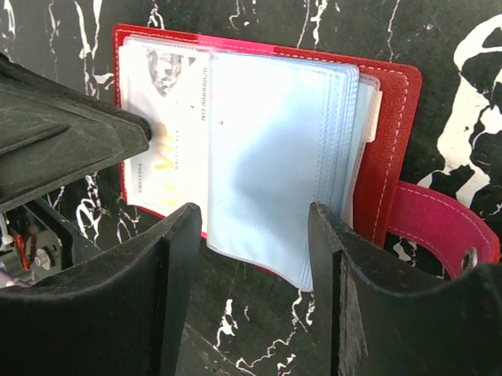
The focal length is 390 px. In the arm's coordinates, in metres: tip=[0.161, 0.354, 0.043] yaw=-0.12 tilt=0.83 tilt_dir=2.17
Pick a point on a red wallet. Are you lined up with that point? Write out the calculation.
Red wallet: pixel (397, 207)
Going straight down, the gripper lands at: (275, 199)
Gap right in the image ≈ 0.049 m
Gap up in the image ≈ 0.005 m, ignoring height (the point only appears below the landing spot because of the viewpoint)
Image right, in the arm's axes = (cos(yaw), sin(yaw)) = (cos(-0.12), sin(-0.12)) = (0.993, -0.120)
Image up, in the arm's axes = (-sin(yaw), cos(yaw)) = (0.120, 0.993)
Move = gap right × image right + gap up × image up = 0.049 × (0.993, -0.120) + 0.005 × (0.120, 0.993) = (0.049, -0.001) m
Goal = tip + move = (0.161, 0.354) + (0.049, -0.001) = (0.210, 0.353) m
Distance to move = √(0.049² + (-0.001)²) = 0.049 m
Lined up (within 0.02 m)? 0.049 ≥ 0.02, so no
